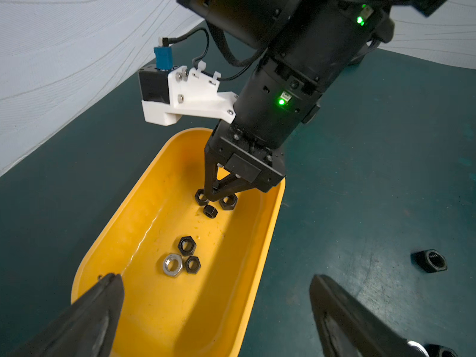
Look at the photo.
Query: If the larger black nut at (431, 261) drifted to the right in the image and the silver nut at (173, 257) didn't move, would the two get closer horizontally? Format: JSON
Result: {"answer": "no"}
Query: If a sideways scanning beam hits the silver nut at (173, 257) after the larger black nut at (431, 261), is it travelling toward the left or right? Format: JSON
Result: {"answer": "left"}
